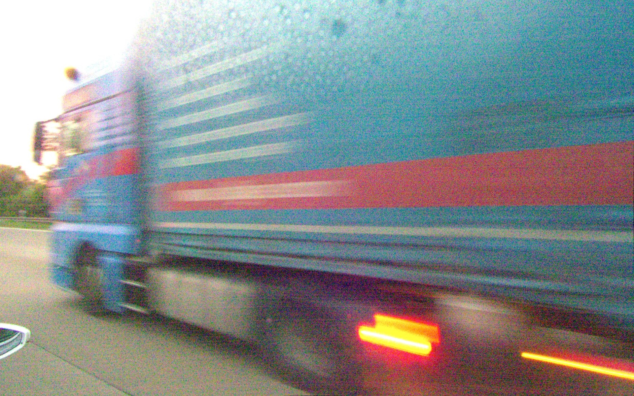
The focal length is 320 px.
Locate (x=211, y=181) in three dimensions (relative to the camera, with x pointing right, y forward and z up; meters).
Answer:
(-1.01, 3.09, 0.21)

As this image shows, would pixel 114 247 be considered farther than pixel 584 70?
Yes

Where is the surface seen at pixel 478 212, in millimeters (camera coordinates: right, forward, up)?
(934, 1879, -46)

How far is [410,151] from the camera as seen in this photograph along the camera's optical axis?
6.88 ft

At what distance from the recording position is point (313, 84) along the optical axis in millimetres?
2511

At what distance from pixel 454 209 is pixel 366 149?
704 mm

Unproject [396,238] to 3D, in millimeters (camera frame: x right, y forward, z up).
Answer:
(519, 2135, -216)

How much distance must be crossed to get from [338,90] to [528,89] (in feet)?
3.88

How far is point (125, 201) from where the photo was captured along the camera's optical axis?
156 inches

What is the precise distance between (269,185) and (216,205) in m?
0.68

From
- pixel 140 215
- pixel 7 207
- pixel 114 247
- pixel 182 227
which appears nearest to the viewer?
pixel 182 227

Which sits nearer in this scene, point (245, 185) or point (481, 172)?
point (481, 172)

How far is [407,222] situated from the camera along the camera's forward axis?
6.91 ft

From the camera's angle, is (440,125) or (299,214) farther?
(299,214)

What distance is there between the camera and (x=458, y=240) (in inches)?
75.8

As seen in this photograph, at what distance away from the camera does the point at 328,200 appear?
2428mm

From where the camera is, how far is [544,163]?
5.61ft

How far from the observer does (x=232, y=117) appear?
2.97m

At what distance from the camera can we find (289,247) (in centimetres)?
258

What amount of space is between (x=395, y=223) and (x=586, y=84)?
47.6 inches

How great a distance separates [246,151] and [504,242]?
6.85 ft

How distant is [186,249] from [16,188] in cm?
5182

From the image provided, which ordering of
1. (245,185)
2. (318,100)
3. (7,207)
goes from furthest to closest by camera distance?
(7,207)
(245,185)
(318,100)
